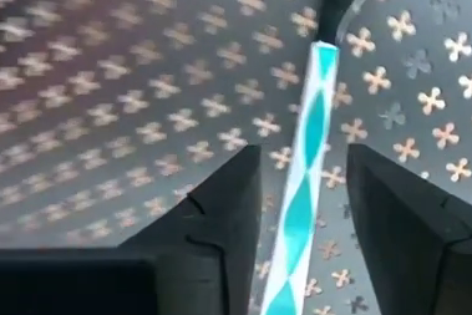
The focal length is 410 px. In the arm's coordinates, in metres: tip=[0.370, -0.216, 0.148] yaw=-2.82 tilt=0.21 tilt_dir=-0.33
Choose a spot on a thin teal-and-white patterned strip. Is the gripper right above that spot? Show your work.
Thin teal-and-white patterned strip: at (283, 299)
Going straight down, the gripper lands at: (315, 158)
Offset right in the image: about -0.009 m
Offset up in the image: about -0.050 m
Image right, in the arm's axes = (cos(yaw), sin(yaw)) = (cos(-2.82), sin(-2.82)) = (-0.949, -0.316)
Image up, in the arm's axes = (-sin(yaw), cos(yaw)) = (0.316, -0.949)
Move = offset right * image right + offset up * image up = -0.009 * (-0.949, -0.316) + (-0.050) * (0.316, -0.949) = (-0.007, 0.050) m
Goal = tip + move = (0.370, -0.216) + (-0.007, 0.050) = (0.363, -0.166) m
Length of the move = sqrt((-0.007)^2 + 0.050^2) = 0.050 m
Lined up (within 0.02 m)? 0.050 >= 0.02, so no
